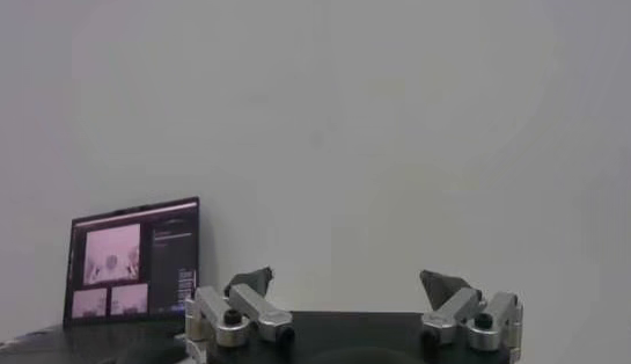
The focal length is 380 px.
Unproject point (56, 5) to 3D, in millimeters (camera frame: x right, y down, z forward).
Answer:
(-703, -479, 1058)

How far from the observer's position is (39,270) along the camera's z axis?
989 millimetres

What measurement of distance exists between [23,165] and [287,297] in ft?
2.704

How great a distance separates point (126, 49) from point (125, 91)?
0.351 ft

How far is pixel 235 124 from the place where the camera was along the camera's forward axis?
2.743 feet

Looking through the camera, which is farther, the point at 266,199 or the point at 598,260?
the point at 266,199

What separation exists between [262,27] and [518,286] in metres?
0.721

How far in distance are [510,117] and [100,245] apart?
0.902 meters

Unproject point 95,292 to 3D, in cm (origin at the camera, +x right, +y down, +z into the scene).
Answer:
(-49.0, 24.6, 86.6)

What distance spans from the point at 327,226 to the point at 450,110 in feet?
1.042

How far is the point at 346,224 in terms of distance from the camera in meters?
0.731

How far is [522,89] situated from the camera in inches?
25.36

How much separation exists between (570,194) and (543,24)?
29.8cm

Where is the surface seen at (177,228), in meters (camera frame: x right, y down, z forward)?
(-0.290, 0.099, 0.815)

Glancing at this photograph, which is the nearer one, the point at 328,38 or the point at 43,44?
the point at 328,38

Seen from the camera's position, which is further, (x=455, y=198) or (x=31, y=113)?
(x=31, y=113)

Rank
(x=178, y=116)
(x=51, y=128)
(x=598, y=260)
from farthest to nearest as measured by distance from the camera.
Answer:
(x=51, y=128), (x=178, y=116), (x=598, y=260)

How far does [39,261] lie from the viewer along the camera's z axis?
99.2 cm

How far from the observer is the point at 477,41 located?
68.0 cm

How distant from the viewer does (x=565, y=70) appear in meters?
0.623

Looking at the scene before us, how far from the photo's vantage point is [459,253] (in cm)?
65.6

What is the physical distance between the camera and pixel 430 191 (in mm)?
683

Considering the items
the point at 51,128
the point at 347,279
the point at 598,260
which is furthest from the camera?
the point at 51,128
